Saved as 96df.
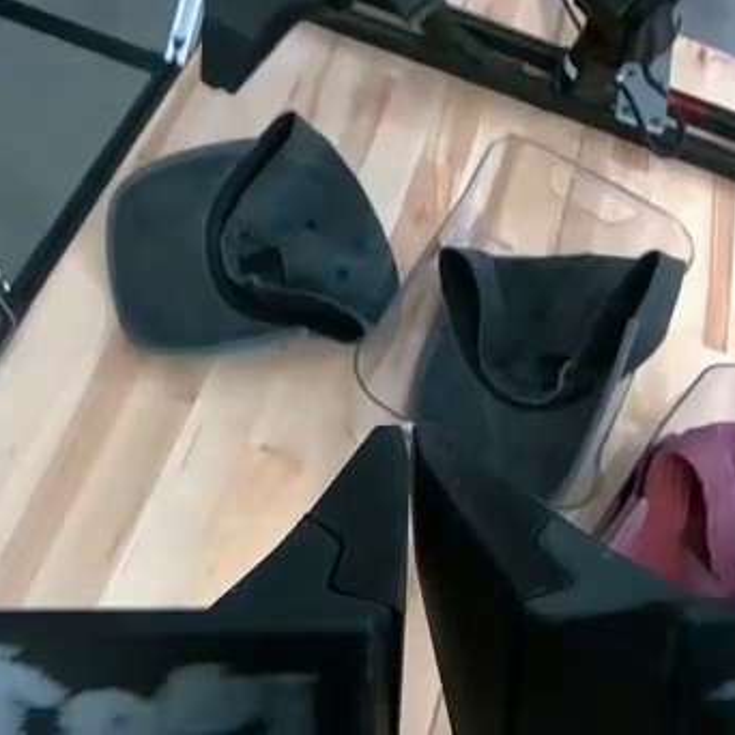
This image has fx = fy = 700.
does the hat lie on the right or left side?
left
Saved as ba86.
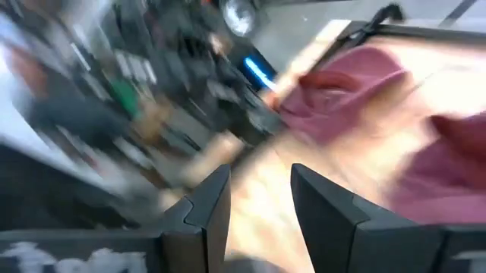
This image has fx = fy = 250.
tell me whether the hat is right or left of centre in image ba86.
right
